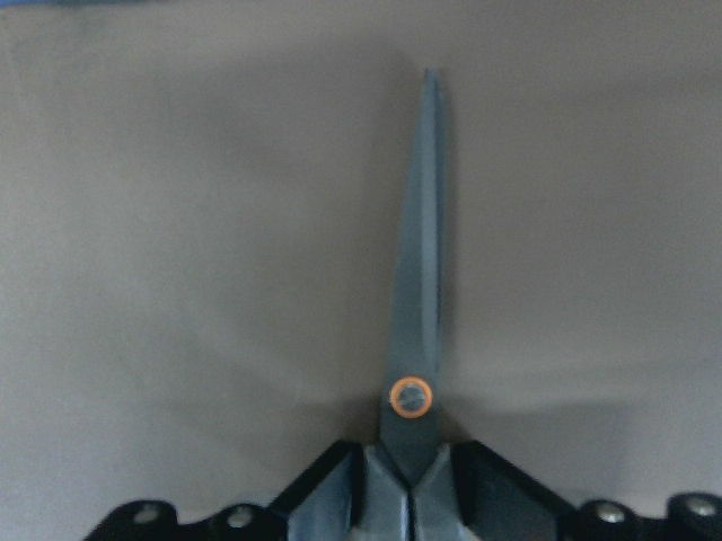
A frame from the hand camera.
As far as I can tell, the scissors at <417, 327> are 5 inches from the camera.
The orange-ringed pivot at <411, 397> lies at roughly 5 inches from the camera.
In this image, the depth of point <91, 364> is roughly 6 inches.
The camera sees point <689, 246> at a depth of 5 inches.
The distance between the lens and point <108, 342> is 6 inches.
The scissors at <417, 327> and point <634, 322> are 2 inches apart.
From the viewpoint of this photo, point <634, 322> is 5 inches away.
